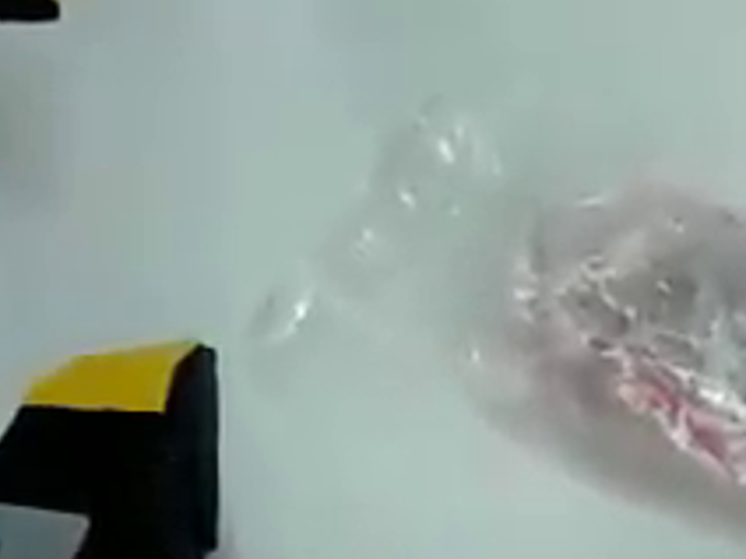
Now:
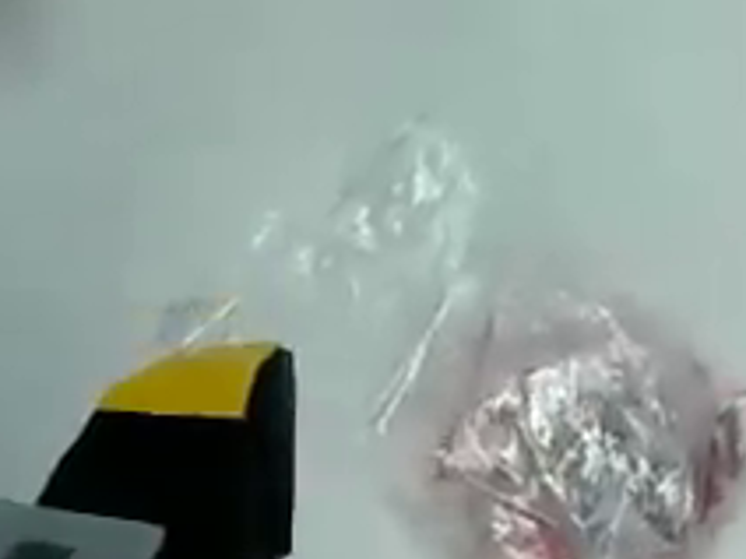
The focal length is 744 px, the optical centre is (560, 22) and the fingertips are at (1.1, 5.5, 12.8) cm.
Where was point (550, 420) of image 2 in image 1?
[626, 288]
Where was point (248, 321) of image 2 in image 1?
[328, 301]
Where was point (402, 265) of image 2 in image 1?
[449, 219]
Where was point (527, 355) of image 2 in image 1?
[585, 244]
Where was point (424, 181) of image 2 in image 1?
[446, 150]
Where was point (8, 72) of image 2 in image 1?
[27, 184]
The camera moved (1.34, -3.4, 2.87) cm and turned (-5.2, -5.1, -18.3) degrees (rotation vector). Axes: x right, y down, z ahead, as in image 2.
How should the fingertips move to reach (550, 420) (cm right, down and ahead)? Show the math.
In image 1: (626, 288)
Lens distortion: too large to triangulate
Estimated depth ~ 15.2 cm
Right of the camera ~ -0.2 cm
Down from the camera ~ 9.1 cm
From the fingertips = (right, down, depth) - fingertips = (-0.2, 9.1, 15.2) - (1.1, 5.5, 12.8) = (-1.3, 3.6, 2.4) cm
Is that point where the fingertips would close? no
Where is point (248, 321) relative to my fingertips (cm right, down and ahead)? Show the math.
In image 1: (328, 301)
Lens distortion: too large to triangulate
Estimated depth ~ 14.6 cm
Right of the camera ~ -7.0 cm
Down from the camera ~ 6.7 cm
From the fingertips = (right, down, depth) - fingertips = (-7.0, 6.7, 14.6) - (1.1, 5.5, 12.8) = (-8.1, 1.2, 1.8) cm
Is that point where the fingertips would close? no
